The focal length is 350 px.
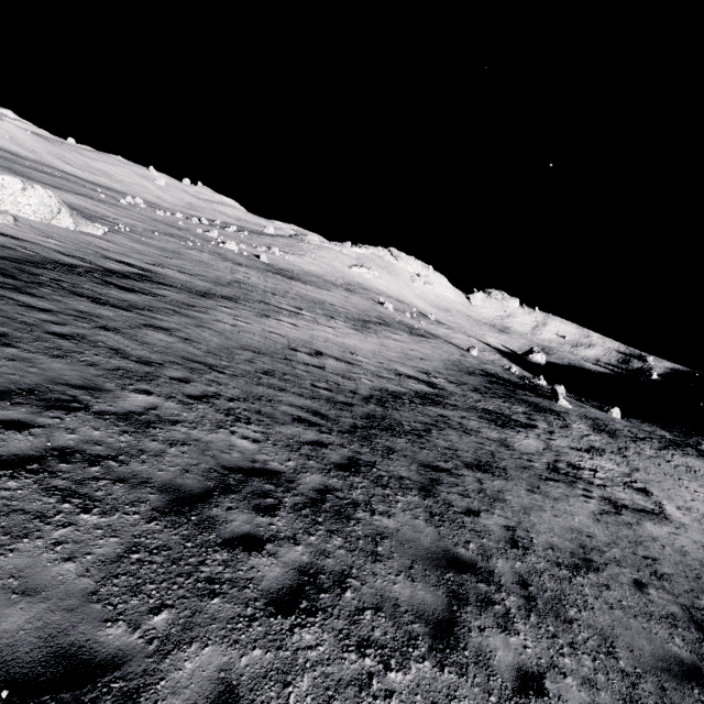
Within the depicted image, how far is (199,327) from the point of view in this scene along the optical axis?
15.2 metres

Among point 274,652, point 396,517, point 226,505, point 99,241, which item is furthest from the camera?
point 99,241

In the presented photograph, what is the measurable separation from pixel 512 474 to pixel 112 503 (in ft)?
39.7

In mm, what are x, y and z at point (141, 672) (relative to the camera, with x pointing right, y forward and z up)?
(-1848, 3088, -2813)

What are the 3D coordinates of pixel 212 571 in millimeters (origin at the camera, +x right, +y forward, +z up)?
(-1716, 4340, -2706)

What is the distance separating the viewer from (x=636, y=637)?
20.9 feet

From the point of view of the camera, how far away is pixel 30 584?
11.2 feet

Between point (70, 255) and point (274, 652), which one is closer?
point (274, 652)

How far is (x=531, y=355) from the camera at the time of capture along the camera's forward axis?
2640 inches

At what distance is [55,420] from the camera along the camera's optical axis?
234 inches

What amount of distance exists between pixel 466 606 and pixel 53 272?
1823cm

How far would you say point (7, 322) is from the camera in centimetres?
878

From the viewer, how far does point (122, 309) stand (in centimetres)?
1338

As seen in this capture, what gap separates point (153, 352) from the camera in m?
10.6

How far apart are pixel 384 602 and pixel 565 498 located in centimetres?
1040

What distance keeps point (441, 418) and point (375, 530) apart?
10323 millimetres

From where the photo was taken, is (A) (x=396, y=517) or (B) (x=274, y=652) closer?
(B) (x=274, y=652)

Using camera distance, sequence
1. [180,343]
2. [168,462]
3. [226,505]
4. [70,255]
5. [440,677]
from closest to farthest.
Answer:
[440,677]
[226,505]
[168,462]
[180,343]
[70,255]

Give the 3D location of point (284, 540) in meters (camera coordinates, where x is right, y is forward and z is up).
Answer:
(-1.02, 5.33, -2.86)

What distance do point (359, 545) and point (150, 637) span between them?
10.8 feet

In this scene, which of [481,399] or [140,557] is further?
[481,399]

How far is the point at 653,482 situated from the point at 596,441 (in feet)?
13.2

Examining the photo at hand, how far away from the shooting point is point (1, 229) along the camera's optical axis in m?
18.0
